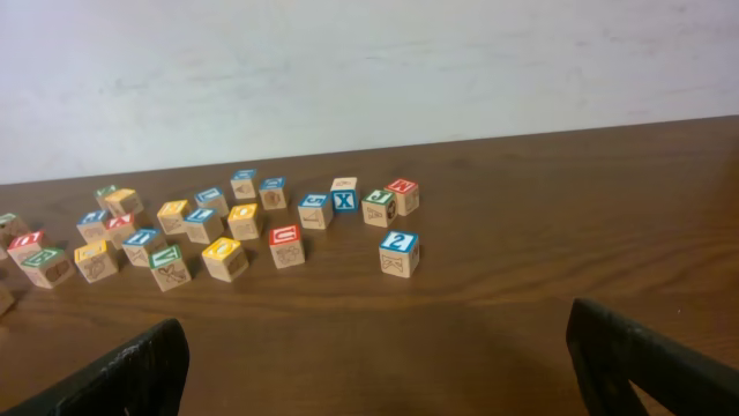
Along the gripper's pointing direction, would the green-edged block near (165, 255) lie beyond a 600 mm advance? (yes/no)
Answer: No
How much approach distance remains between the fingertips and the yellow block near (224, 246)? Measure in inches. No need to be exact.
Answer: 10 in
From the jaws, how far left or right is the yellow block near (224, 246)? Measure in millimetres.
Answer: 144 mm left
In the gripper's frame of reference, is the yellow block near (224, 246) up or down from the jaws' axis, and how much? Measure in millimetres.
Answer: 122 mm down
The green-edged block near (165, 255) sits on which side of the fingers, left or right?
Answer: Left
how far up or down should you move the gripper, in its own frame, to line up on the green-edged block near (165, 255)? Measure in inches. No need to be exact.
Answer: 5 in down
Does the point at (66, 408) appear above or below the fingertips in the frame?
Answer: Below
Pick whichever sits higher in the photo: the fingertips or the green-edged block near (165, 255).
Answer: The green-edged block near (165, 255)
